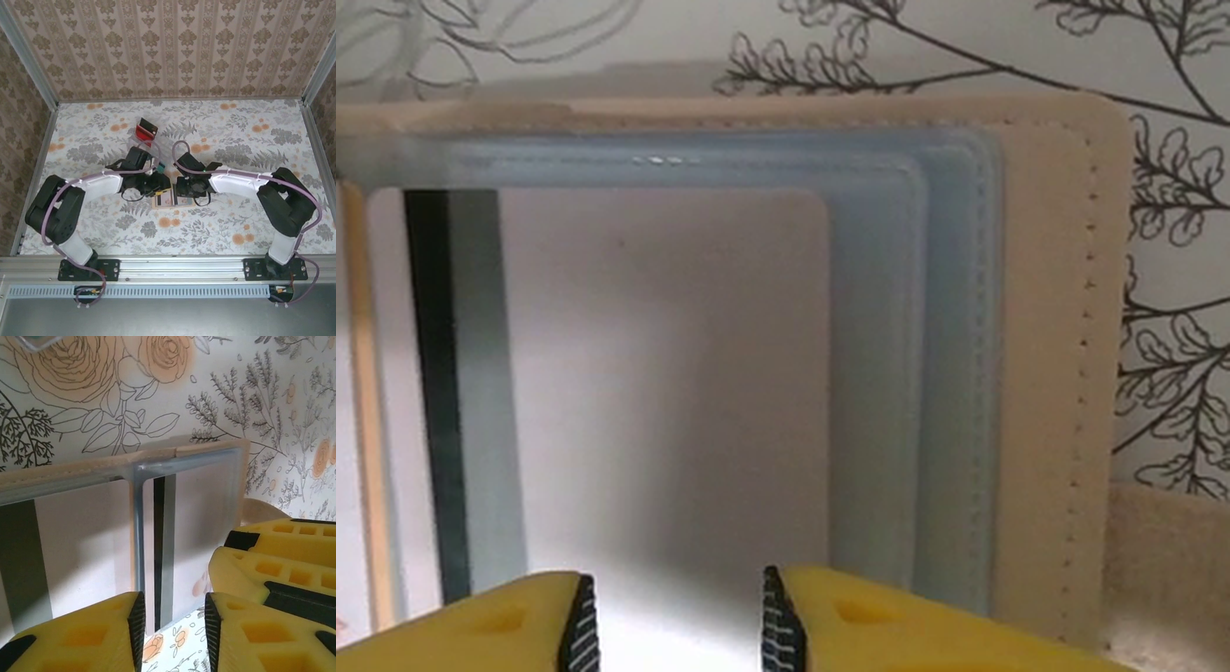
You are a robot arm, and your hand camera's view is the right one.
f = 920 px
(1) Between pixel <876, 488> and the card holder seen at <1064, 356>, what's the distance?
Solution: Roughly 2.3 cm.
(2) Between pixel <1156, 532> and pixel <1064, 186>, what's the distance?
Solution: Roughly 3.9 cm.
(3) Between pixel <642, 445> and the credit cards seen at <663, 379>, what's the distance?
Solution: Roughly 0.8 cm.
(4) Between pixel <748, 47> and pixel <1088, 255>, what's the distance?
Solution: Roughly 4.2 cm.
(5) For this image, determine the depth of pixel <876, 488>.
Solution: Roughly 10.1 cm.
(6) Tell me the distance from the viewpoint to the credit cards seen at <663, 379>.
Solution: Roughly 10.1 cm.
